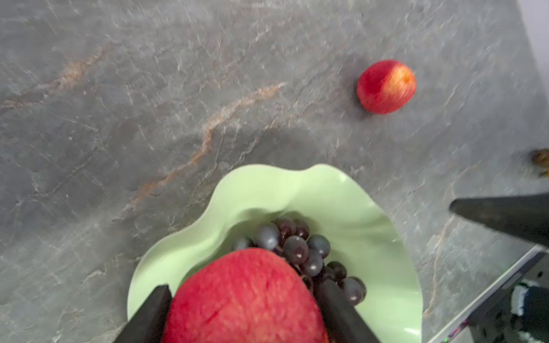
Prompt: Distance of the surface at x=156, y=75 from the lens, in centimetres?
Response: 21 centimetres

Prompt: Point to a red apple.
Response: x=246, y=322

